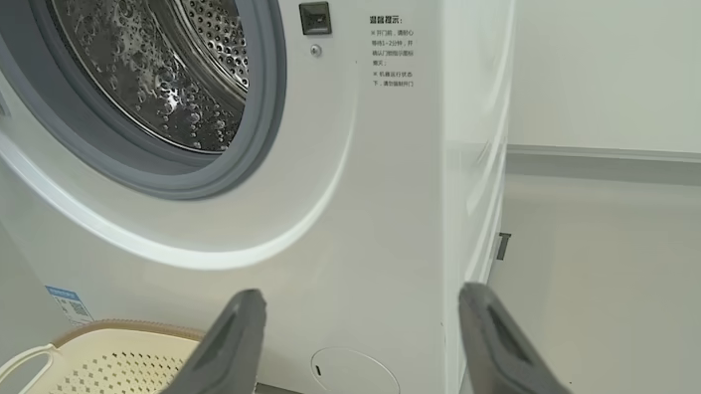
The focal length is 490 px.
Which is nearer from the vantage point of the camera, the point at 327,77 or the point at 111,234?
the point at 327,77

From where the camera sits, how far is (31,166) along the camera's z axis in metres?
0.56

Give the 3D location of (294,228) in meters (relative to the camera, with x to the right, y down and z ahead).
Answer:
(-0.052, 0.030, 0.463)

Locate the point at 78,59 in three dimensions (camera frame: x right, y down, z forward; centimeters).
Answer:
(-28.1, -14.1, 52.6)

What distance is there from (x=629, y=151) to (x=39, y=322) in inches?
43.53

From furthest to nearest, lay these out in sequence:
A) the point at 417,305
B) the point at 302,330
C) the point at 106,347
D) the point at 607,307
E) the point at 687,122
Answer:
the point at 687,122, the point at 607,307, the point at 106,347, the point at 302,330, the point at 417,305

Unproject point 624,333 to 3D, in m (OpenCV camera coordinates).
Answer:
(0.374, 0.187, 0.655)

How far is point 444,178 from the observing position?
1.193 ft

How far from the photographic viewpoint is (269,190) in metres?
0.46

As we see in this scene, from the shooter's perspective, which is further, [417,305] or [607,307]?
[607,307]

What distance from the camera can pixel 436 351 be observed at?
0.47 m

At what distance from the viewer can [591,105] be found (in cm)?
91.7

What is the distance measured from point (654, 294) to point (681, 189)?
33.0 cm

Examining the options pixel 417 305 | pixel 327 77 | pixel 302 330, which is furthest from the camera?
pixel 302 330

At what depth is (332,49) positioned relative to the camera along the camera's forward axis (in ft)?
1.17

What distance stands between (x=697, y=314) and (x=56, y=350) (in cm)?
83.3

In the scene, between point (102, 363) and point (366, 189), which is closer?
point (366, 189)

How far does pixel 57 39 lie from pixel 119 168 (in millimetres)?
139

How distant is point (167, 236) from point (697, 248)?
802 mm

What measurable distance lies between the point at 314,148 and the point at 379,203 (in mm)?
70

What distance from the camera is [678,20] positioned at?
80.5cm

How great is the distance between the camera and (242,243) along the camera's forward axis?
50.8cm

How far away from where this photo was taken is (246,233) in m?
0.50
